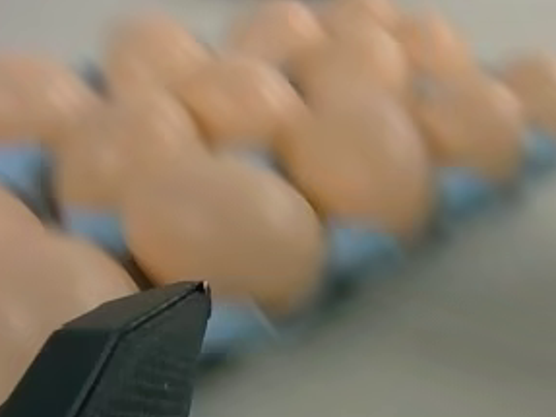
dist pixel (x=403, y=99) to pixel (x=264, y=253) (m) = 0.10
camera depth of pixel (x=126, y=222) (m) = 0.21
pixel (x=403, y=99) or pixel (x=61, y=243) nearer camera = pixel (x=61, y=243)
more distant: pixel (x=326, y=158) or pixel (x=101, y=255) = pixel (x=326, y=158)
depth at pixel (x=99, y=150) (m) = 0.23
